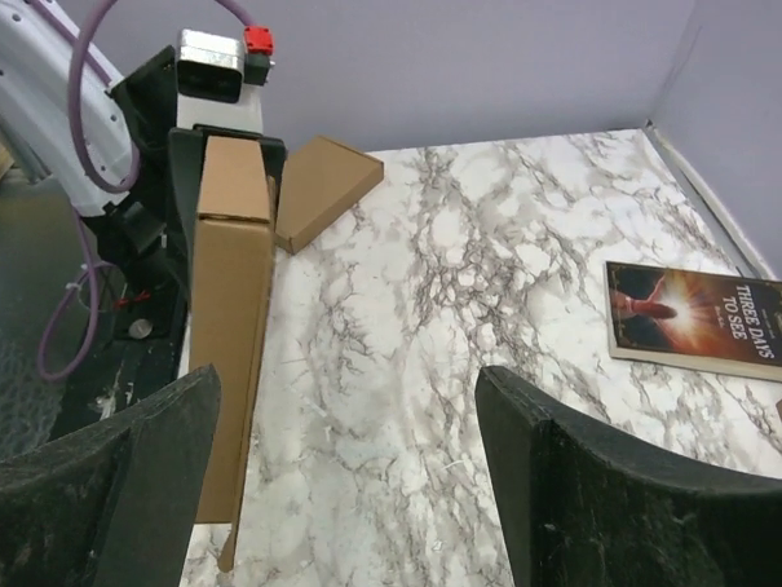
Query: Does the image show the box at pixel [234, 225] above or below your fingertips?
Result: In the image, the box at pixel [234, 225] is above the fingertips.
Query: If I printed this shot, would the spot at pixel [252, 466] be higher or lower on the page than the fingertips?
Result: The spot at pixel [252, 466] is lower in the shot.
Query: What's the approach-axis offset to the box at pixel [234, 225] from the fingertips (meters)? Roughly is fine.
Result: About 0.08 m along the axis.
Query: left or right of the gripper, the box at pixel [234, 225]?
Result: Should be left.
